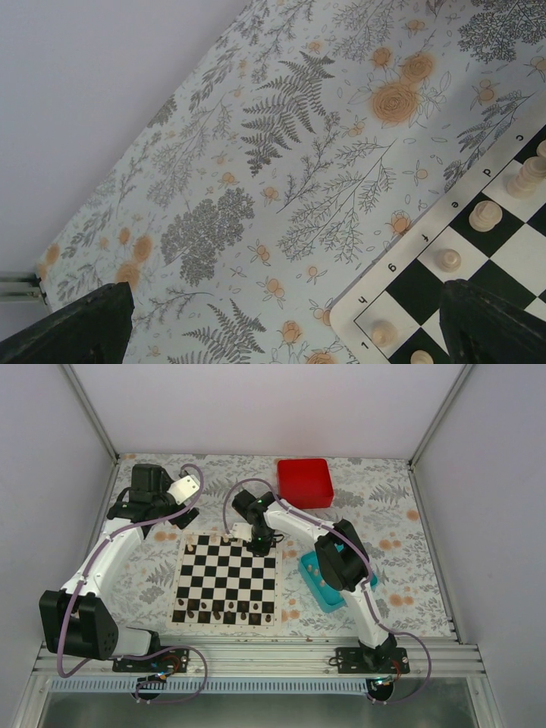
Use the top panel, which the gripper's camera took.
To bring the tool in line with the board seen at [441, 224], nudge it right.
Ignoring sideways offset, the board seen at [441, 224] is ahead of the fingertips along the gripper's pointing direction by 16.0 centimeters.
